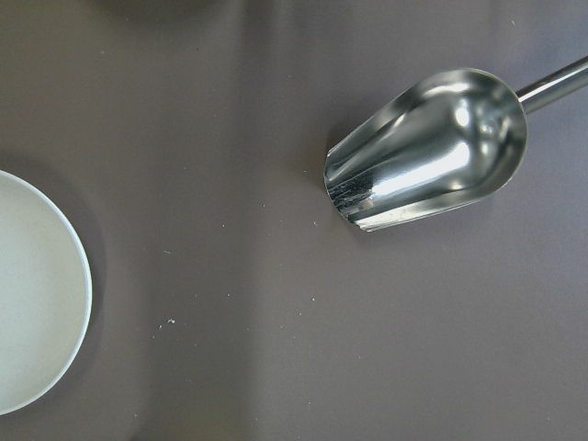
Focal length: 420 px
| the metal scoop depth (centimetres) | 31.7 |
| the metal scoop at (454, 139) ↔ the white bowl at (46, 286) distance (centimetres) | 34.6 |
